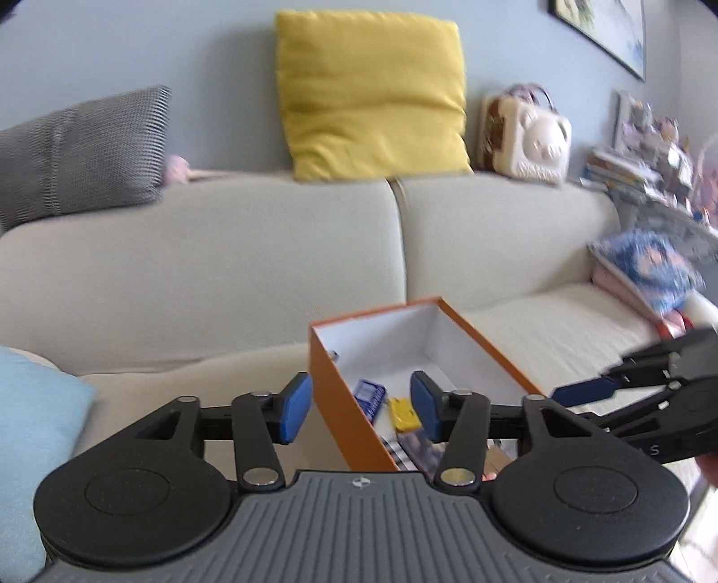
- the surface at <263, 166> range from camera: 637 mm
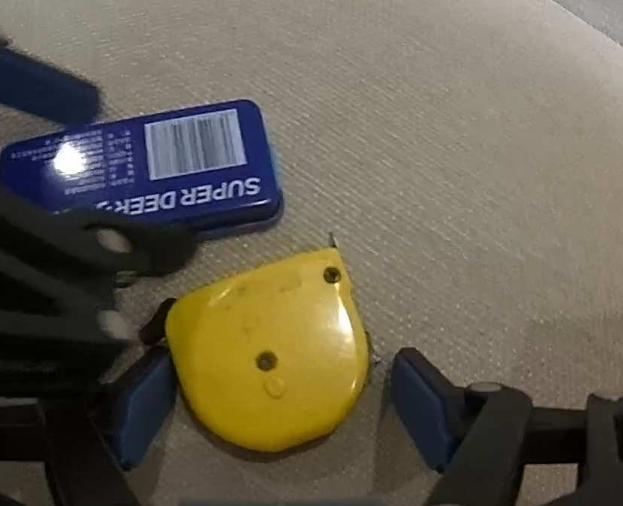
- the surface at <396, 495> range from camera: 154 mm
